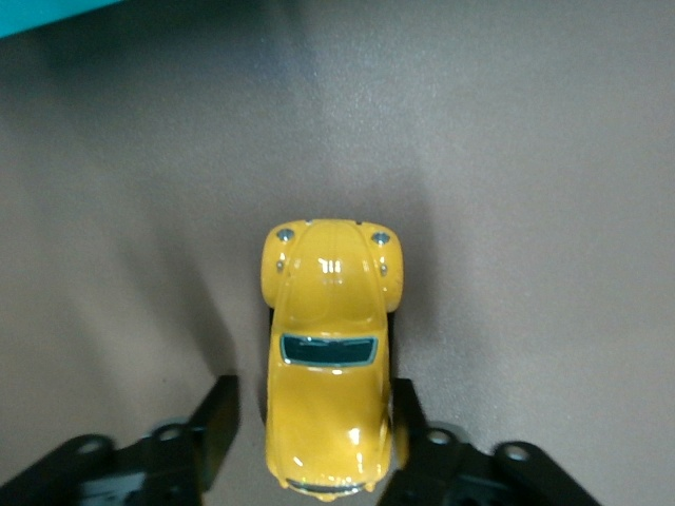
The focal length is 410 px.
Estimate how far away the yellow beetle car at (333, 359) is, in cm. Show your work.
True size ≈ 3.8 cm
Endpoints: (269, 359), (388, 359)
Apparent size = 388 − 269 = 119 px
Depth = focal length × true size ÷ apparent size = 410 × 3.8 ÷ 119 = 13.1 cm
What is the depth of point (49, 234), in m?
0.151
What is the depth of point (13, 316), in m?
0.158
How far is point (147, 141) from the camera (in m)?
0.144
